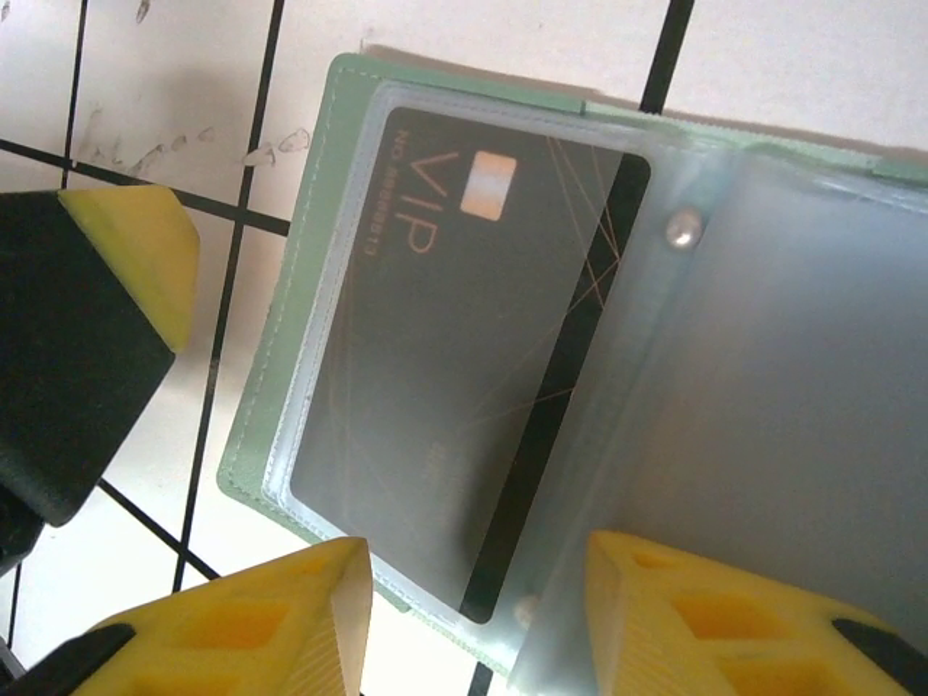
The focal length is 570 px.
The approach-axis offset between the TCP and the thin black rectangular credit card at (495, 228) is 1.3 inches.
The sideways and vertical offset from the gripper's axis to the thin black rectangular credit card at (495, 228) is 0.1 inches to the right and 1.8 inches up.
